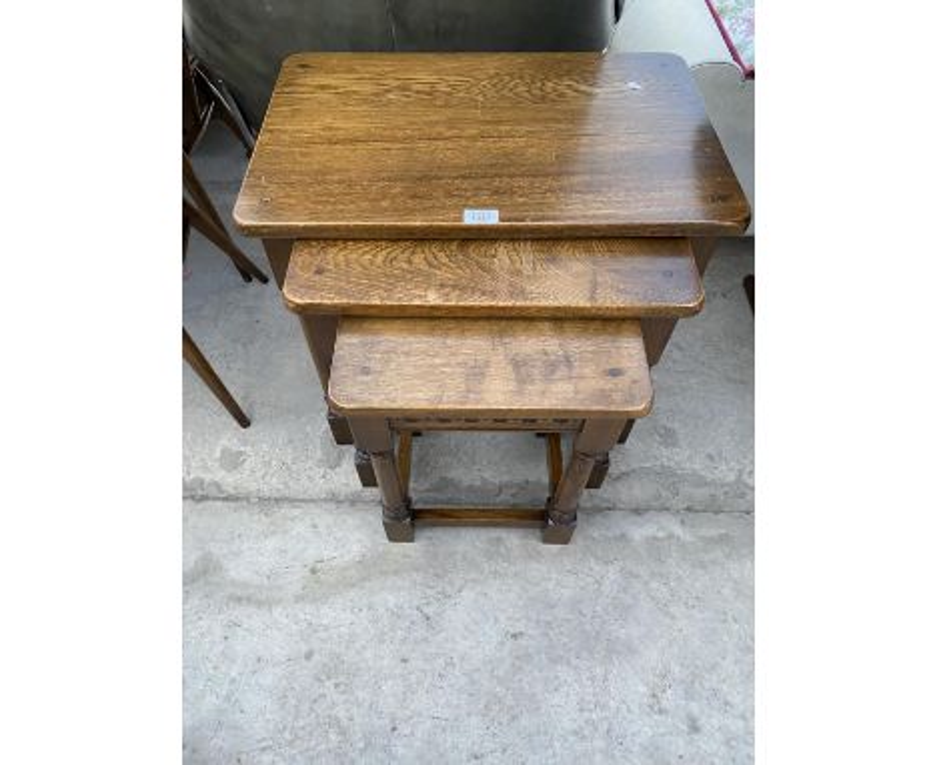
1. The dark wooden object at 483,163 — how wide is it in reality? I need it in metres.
0.560
